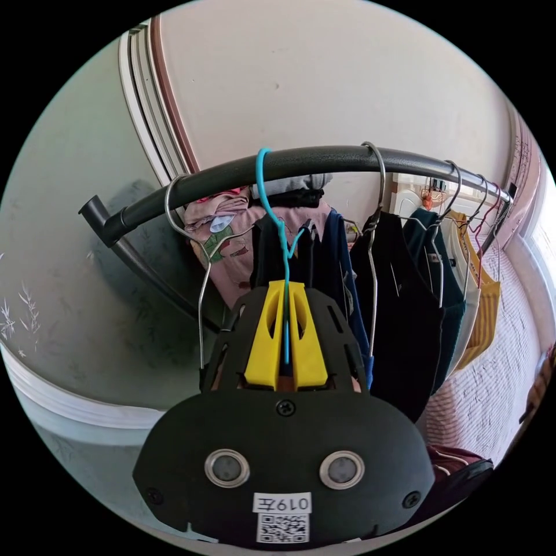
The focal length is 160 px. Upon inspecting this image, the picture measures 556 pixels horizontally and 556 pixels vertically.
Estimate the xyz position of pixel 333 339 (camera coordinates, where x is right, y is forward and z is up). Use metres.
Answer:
(0.026, 0.075, -0.029)

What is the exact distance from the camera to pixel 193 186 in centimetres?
8.8

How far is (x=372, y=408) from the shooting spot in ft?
0.139

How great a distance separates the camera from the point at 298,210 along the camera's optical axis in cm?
52.0

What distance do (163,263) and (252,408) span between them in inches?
23.44

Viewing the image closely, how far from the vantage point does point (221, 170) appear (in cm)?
8.7

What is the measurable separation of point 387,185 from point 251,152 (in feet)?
2.421

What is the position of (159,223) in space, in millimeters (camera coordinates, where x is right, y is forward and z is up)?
(-423, 459, 201)

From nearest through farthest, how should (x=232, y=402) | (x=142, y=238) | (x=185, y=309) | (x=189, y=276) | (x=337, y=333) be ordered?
(x=232, y=402), (x=337, y=333), (x=185, y=309), (x=142, y=238), (x=189, y=276)

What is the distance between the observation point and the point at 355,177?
0.698 m

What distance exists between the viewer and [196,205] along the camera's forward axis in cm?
47.9

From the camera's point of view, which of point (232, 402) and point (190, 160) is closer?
point (232, 402)

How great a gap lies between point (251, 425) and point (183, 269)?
680 millimetres

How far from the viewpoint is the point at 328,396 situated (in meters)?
0.048

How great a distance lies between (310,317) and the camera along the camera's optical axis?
88 mm

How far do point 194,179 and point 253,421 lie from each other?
0.434 feet

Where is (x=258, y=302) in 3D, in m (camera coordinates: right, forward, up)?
(-0.013, 0.098, -0.013)

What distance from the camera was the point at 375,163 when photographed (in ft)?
0.267

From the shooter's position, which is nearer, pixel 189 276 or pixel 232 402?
pixel 232 402

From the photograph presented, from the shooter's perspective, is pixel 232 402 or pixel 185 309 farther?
pixel 185 309

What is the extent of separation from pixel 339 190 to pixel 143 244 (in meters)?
0.899

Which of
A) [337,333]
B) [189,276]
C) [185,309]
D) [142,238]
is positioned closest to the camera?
[337,333]

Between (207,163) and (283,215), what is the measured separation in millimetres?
468
